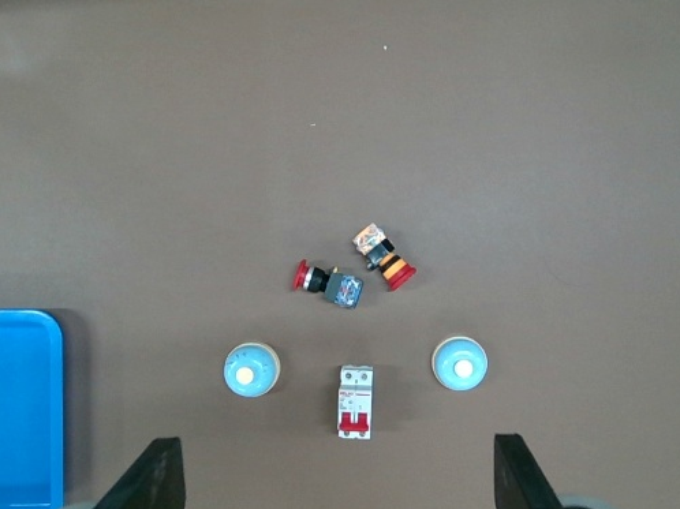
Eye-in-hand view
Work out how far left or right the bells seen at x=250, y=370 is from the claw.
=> Left: 4.8 in.
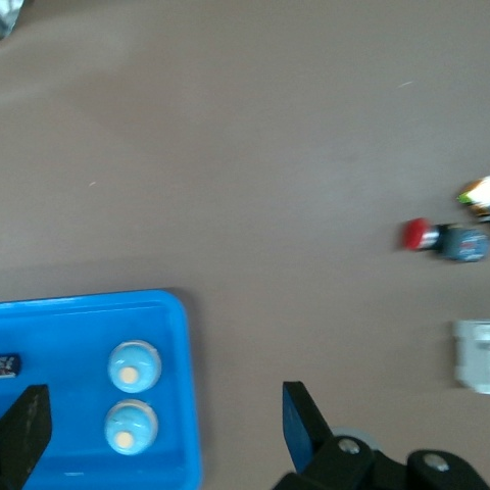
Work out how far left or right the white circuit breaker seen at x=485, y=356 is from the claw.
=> Right: 13.0 in.
